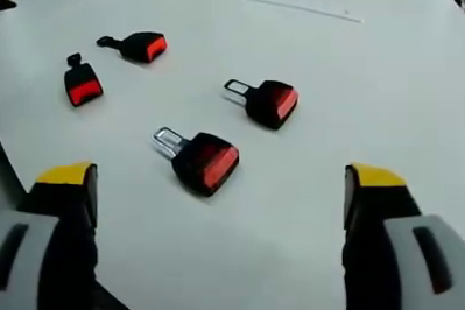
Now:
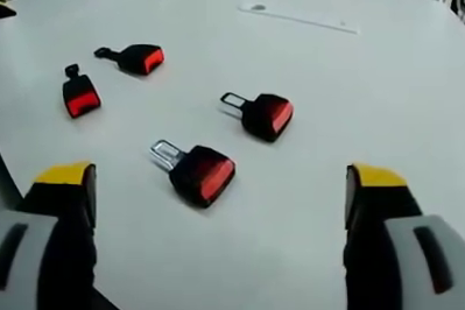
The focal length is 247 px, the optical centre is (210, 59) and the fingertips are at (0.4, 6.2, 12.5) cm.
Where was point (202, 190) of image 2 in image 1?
[205, 178]
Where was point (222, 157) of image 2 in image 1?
[225, 144]
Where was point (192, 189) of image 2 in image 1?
[195, 177]
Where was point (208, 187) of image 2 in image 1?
[211, 174]
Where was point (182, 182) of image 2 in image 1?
[185, 170]
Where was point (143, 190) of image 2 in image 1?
[146, 179]
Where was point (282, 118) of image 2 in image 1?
[287, 105]
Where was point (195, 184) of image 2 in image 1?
[198, 172]
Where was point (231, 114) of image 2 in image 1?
[234, 101]
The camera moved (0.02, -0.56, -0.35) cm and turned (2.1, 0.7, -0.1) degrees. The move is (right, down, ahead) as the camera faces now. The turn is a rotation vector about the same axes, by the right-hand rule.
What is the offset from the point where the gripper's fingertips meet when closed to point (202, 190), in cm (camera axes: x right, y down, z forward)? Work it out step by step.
Same point in image 1: (205, 178)
Lens distortion: too large to triangulate
Depth ≈ 19.0 cm
Right of the camera ≈ -0.7 cm
Down from the camera ≈ 11.2 cm
From the fingertips = (right, down, depth) - fingertips = (-0.7, 11.2, 19.0) - (0.4, 6.2, 12.5) = (-1.1, 5.0, 6.5) cm
Would closing now pinch that exact spot? no
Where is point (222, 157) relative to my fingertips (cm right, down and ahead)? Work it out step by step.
Same point in image 1: (225, 144)
Lens distortion: small
Without the rotation = (225, 144) rotated by (-2.1, -0.7, 0.1) degrees = (222, 154)
Parallax in y = 154 - 157 = -3 px, too small to triangulate
Depth ≈ 21.5 cm
Right of the camera ≈ 1.0 cm
Down from the camera ≈ 9.1 cm
From the fingertips = (right, down, depth) - fingertips = (1.0, 9.1, 21.5) - (0.4, 6.2, 12.5) = (0.6, 2.9, 9.0) cm
Would closing now pinch that exact spot? no
